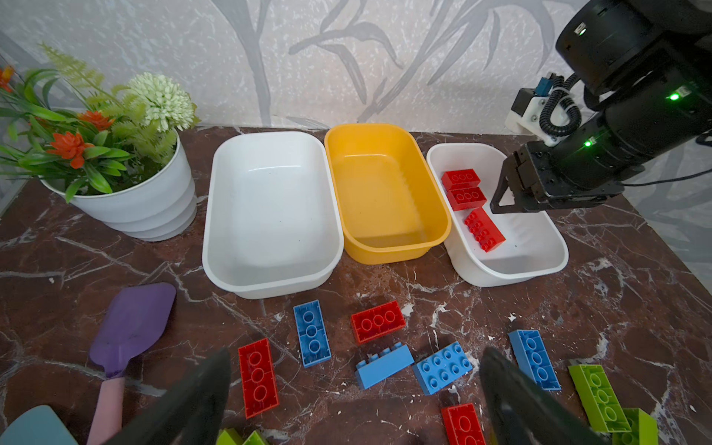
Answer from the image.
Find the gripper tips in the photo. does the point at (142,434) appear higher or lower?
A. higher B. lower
B

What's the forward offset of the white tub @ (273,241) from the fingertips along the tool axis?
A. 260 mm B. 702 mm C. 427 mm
A

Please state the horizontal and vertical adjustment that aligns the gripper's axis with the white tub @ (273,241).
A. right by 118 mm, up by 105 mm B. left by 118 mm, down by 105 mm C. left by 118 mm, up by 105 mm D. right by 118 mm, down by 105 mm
B

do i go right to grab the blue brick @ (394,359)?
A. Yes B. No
A

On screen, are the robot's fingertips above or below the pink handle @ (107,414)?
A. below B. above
B

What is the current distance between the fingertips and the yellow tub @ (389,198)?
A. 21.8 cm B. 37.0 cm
B

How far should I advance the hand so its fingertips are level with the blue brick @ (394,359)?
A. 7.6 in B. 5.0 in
B

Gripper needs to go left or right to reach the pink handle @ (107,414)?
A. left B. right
A

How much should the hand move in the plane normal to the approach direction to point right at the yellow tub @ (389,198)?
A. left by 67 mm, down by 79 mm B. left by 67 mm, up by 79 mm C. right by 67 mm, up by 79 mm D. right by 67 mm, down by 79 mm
D

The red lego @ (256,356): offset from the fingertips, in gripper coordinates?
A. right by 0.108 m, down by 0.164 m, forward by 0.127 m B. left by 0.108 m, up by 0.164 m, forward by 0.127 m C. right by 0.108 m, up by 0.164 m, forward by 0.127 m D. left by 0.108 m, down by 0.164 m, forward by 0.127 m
D

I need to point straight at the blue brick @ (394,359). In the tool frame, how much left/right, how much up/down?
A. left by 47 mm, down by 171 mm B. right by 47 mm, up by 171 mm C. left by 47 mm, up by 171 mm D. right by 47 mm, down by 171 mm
D

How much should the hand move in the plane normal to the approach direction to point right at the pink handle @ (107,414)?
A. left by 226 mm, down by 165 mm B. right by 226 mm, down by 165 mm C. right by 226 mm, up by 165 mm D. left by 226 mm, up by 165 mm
A

